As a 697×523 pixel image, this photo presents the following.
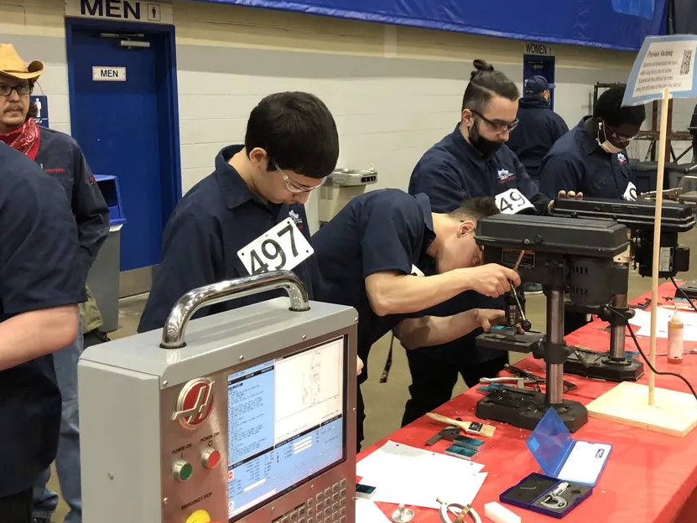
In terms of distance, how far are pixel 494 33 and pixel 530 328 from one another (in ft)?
19.0

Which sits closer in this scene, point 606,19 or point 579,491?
point 579,491

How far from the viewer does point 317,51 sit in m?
5.80

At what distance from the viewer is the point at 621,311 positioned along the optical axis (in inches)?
67.9

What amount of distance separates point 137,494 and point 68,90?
4.01 m

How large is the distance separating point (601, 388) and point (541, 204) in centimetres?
91

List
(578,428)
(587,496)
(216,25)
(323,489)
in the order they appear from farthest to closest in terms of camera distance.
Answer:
(216,25) → (578,428) → (587,496) → (323,489)

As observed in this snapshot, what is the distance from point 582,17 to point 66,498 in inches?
295

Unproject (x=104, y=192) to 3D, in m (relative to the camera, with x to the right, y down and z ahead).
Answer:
(-1.23, -0.35, 4.24)

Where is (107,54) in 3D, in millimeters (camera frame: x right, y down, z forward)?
(-1361, -1178, 4715)

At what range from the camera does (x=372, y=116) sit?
20.9 ft

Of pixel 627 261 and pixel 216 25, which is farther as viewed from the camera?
pixel 216 25

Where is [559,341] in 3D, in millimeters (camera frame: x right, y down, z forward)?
(425, 162, 1624)

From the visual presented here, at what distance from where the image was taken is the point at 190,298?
0.85 meters

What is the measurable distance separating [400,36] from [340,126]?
1078 millimetres

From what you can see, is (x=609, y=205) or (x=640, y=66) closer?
(x=640, y=66)

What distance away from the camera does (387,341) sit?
450 centimetres

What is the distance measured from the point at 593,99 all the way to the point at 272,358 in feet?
30.3

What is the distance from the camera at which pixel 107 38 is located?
4707 millimetres

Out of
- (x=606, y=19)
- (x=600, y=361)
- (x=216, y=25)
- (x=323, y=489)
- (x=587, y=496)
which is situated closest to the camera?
(x=323, y=489)

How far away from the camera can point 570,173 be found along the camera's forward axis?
3.05 metres

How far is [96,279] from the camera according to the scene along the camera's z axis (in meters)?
4.09

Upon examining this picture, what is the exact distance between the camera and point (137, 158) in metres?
4.98
